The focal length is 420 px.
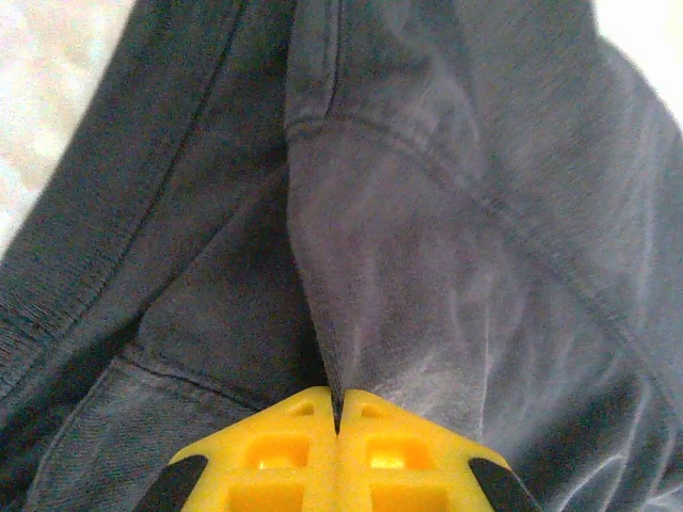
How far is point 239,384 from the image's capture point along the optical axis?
120 mm

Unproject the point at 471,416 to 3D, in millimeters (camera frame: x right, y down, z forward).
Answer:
(45, 52, 138)

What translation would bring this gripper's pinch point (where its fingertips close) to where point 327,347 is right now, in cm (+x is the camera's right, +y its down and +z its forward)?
(-0.3, -1.2, 1.4)

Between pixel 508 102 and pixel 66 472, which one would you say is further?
pixel 508 102

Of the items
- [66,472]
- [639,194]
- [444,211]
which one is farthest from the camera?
[639,194]

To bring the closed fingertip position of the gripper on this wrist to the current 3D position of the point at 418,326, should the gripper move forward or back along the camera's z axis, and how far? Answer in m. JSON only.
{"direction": "forward", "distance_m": 0.034}

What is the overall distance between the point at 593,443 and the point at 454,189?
0.126m

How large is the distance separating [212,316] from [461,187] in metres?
0.090

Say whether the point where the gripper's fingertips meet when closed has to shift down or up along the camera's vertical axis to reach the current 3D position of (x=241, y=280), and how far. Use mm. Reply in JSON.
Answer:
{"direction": "up", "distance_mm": 28}

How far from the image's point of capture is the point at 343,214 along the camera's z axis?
0.398ft

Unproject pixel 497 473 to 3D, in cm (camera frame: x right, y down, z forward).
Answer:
(2.4, 3.1, 6.0)

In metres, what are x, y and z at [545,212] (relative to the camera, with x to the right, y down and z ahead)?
(0.078, -0.017, 0.155)

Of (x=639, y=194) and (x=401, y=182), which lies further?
(x=639, y=194)

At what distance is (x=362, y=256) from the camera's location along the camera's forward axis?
123 mm

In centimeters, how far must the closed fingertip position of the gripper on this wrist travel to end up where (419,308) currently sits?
4.7

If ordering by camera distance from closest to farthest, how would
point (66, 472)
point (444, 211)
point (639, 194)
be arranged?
point (66, 472) → point (444, 211) → point (639, 194)

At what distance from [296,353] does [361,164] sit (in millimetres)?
59

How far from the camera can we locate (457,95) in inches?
5.39

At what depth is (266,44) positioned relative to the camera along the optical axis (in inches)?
4.74

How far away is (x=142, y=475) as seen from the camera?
114mm

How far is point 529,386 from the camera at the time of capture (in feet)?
0.526

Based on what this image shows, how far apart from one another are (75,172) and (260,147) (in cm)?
5.0

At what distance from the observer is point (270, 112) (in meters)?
0.124

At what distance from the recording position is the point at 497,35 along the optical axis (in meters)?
0.145

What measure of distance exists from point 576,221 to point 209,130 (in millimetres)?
136

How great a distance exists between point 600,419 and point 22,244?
0.716 feet

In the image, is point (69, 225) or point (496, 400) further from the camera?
point (496, 400)
